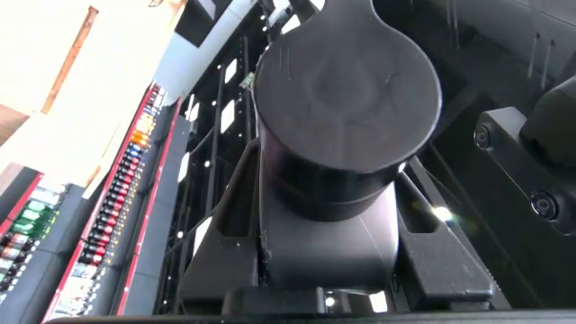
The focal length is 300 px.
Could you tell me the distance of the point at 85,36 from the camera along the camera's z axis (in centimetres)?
61.1

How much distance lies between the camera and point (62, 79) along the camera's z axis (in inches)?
25.93

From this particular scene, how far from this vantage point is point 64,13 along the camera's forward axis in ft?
1.921

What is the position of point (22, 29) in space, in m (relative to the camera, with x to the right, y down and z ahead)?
(-0.540, -0.264, 0.592)

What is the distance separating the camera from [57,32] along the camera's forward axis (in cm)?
60.4

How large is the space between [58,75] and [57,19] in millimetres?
126

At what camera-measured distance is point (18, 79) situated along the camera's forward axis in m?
0.652

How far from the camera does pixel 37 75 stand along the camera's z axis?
25.65 inches

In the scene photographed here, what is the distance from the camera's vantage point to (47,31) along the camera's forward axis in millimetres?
601

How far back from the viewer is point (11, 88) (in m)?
0.661

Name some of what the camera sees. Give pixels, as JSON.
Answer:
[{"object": "container", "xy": [346, 117]}]

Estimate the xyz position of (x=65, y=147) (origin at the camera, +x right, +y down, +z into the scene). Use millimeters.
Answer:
(-593, -31, 775)
